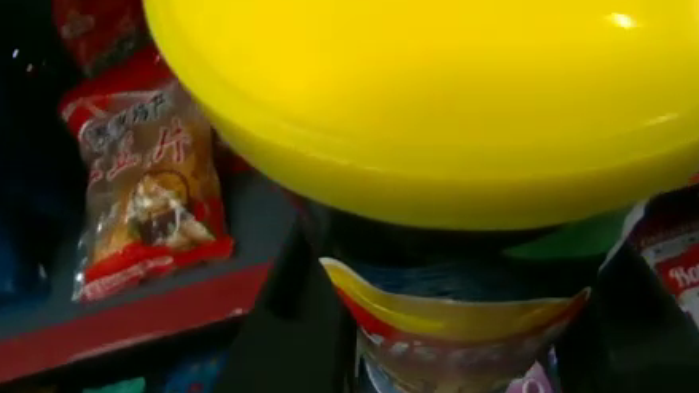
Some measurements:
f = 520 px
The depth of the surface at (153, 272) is 52.5 cm.
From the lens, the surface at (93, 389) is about 105.3 cm away.
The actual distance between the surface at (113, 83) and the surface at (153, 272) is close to 23.1 cm.
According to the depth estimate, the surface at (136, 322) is 52.2 cm from the camera.
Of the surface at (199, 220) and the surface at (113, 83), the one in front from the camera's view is the surface at (199, 220).
